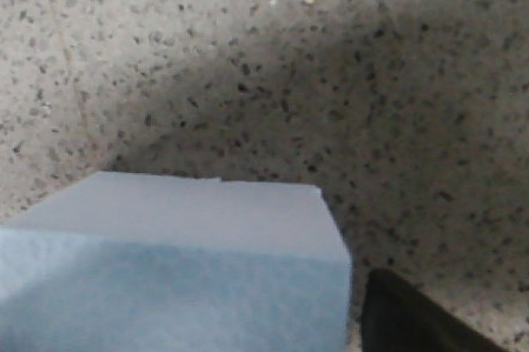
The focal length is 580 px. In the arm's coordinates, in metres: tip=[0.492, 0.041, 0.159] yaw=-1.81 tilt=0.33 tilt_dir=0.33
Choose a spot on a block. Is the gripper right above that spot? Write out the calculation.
Block: at (171, 332)
Going straight down, the gripper lands at: (204, 323)
Error right in the picture: about -0.002 m
Error up in the picture: about 0.006 m
Picture right, in the arm's axes = (cos(yaw), sin(yaw)) = (cos(-1.81), sin(-1.81)) = (-0.237, -0.972)
Picture up, in the arm's axes = (-sin(yaw), cos(yaw)) = (0.972, -0.237)
Move = error right * picture right + error up * picture up = -0.002 * (-0.237, -0.972) + 0.006 * (0.972, -0.237) = (0.006, 0.001) m
Target = tip + move = (0.492, 0.041) + (0.006, 0.001) = (0.498, 0.042) m
Distance to move = sqrt(0.006^2 + 0.001^2) = 0.006 m
Lined up (within 0.02 m)? 0.006 < 0.02, so yes
